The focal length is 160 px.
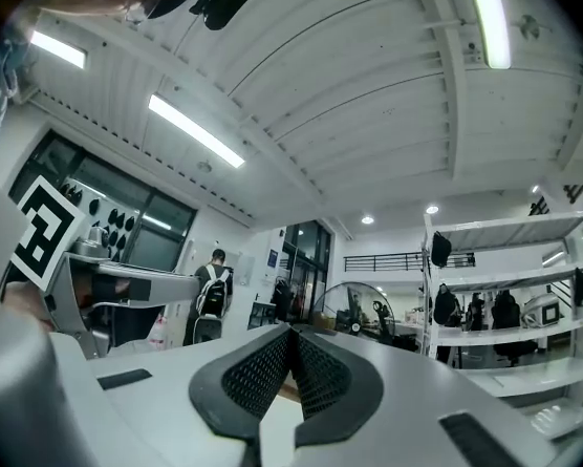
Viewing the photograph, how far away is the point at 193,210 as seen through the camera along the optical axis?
3.023 metres

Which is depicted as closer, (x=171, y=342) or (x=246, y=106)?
(x=246, y=106)

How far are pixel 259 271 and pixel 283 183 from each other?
85.95 inches

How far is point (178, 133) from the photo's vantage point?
171.8 cm

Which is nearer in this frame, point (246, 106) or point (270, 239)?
point (246, 106)

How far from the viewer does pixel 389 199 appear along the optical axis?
1.968 metres

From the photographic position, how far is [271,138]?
5.711 feet

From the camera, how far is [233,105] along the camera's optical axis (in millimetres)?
1377

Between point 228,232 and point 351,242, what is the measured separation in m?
6.196

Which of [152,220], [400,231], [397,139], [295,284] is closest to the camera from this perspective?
[397,139]

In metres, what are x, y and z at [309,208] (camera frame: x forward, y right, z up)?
(2.795, 0.325, 0.449)

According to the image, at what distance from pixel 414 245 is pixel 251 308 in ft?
22.107

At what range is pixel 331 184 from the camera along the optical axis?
2311 mm

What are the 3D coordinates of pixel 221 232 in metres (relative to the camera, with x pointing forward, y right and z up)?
(3.128, -1.442, 0.036)

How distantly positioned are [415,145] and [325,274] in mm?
5850

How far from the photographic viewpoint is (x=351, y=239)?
25.118 ft

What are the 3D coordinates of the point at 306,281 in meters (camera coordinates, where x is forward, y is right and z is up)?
(5.520, 0.551, -1.739)

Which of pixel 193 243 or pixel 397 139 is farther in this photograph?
pixel 193 243

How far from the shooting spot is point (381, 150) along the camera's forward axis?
1614mm

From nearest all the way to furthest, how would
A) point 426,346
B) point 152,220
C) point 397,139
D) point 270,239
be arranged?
point 426,346, point 397,139, point 152,220, point 270,239

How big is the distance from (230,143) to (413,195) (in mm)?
2461

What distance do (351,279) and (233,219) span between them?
587.0 centimetres

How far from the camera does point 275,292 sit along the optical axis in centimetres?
400.8
